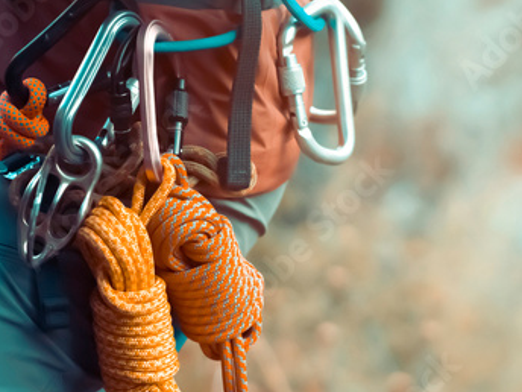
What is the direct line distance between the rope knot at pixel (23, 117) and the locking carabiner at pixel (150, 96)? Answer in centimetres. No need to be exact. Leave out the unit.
9
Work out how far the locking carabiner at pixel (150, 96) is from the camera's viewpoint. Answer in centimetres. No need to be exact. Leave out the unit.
78
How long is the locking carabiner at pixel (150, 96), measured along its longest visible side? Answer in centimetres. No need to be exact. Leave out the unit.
11
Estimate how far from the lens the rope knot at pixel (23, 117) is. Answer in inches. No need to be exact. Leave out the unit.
31
